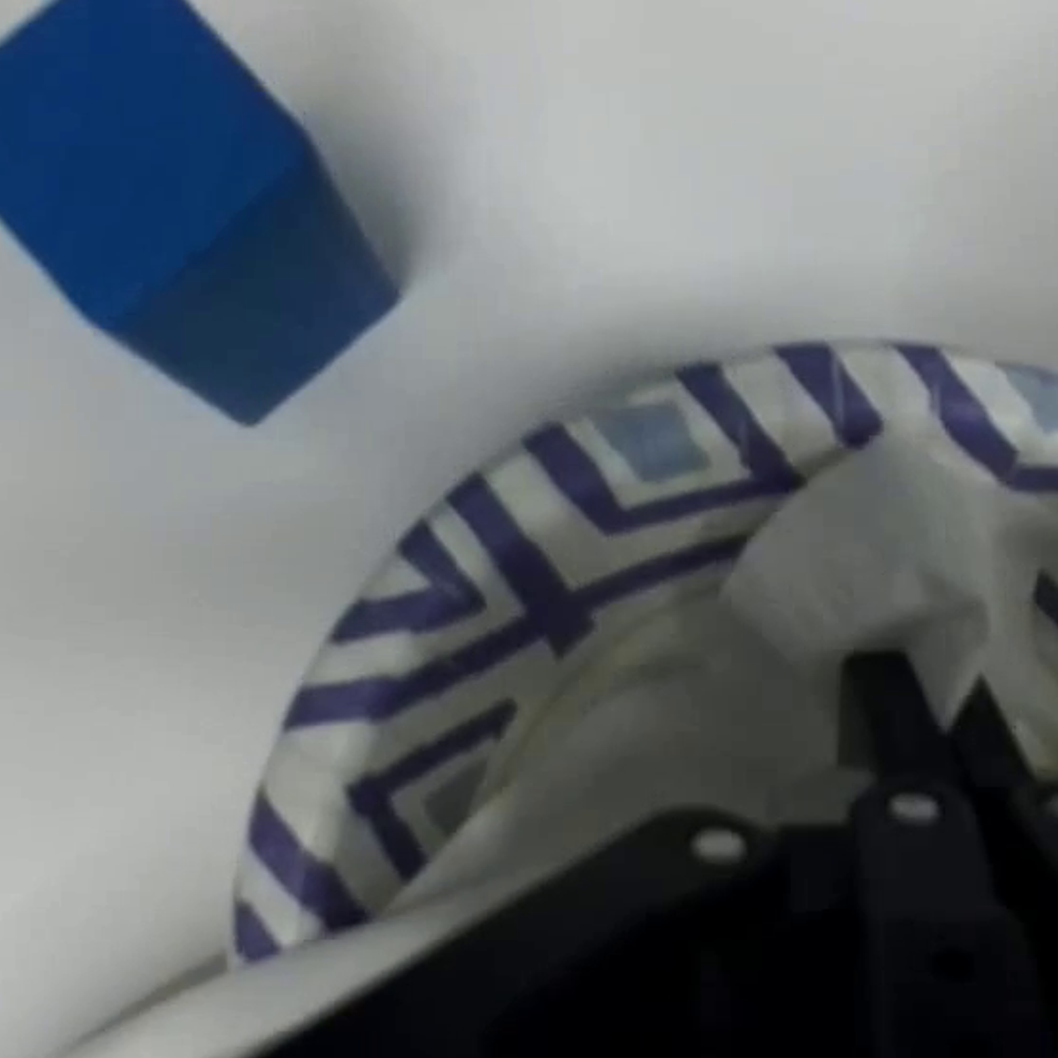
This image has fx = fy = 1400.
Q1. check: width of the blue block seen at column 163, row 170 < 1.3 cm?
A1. No

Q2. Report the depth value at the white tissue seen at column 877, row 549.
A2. That's 17.7 cm.

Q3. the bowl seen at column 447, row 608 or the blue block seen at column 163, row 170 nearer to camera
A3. It looks like the blue block is nearer.

